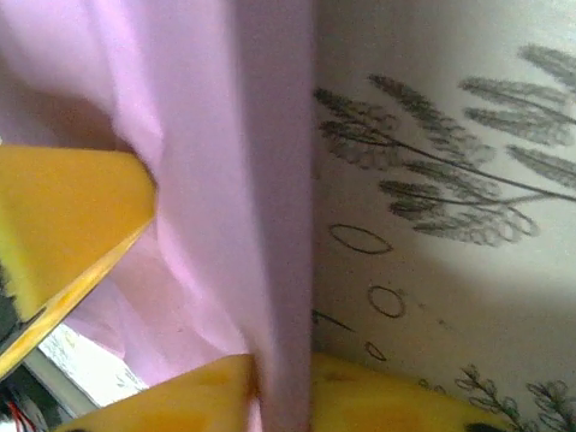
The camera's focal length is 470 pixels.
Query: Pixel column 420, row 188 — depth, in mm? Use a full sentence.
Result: Relative to the camera, pixel column 420, row 188 sits at a depth of 64 mm.
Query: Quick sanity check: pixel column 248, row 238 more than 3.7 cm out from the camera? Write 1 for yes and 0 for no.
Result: 1
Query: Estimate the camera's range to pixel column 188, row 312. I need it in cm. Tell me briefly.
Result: Pixel column 188, row 312 sits 11.5 cm from the camera.
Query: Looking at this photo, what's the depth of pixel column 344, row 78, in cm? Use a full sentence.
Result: Seen from the camera, pixel column 344, row 78 lies at a depth of 6.5 cm.
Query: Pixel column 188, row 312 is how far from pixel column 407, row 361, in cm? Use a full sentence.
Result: Between pixel column 407, row 361 and pixel column 188, row 312, the distance is 5.7 cm.
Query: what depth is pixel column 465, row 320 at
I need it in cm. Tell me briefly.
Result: The depth of pixel column 465, row 320 is 6.8 cm.
